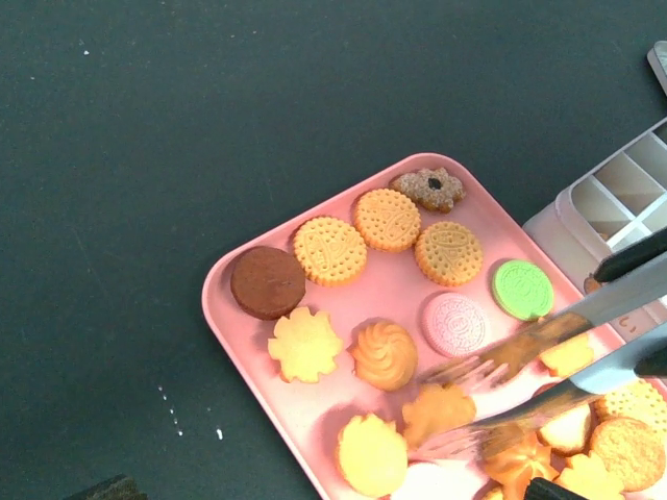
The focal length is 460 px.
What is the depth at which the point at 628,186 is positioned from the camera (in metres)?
0.337

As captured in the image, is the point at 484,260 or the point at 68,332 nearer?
the point at 68,332

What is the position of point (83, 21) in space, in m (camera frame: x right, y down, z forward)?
(-0.198, -0.181, 0.356)

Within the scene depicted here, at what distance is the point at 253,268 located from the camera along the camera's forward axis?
0.268 meters

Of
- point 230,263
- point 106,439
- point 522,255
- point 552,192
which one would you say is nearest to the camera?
point 106,439

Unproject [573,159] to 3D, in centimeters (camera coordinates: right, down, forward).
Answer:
(20.7, -7.8, 39.1)

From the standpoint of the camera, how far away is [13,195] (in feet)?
0.918

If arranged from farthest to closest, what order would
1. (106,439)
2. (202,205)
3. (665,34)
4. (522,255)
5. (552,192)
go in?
1. (665,34)
2. (552,192)
3. (522,255)
4. (202,205)
5. (106,439)

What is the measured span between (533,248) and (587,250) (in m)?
0.035

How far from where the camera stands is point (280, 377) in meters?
0.257

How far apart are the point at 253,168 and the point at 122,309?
0.426 ft

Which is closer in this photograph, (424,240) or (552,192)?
(424,240)

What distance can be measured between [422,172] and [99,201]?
223 millimetres

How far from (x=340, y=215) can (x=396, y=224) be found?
0.039m

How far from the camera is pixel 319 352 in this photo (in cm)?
25.7

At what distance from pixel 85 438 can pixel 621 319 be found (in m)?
0.330

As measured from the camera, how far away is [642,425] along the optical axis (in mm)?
267

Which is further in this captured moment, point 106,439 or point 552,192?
point 552,192

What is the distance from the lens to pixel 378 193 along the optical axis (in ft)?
1.044

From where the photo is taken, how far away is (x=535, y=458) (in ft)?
0.820

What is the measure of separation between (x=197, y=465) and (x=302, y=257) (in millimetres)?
129

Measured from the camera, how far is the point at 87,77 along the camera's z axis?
331mm

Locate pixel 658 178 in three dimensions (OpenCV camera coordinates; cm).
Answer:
(25.1, -5.5, 35.0)
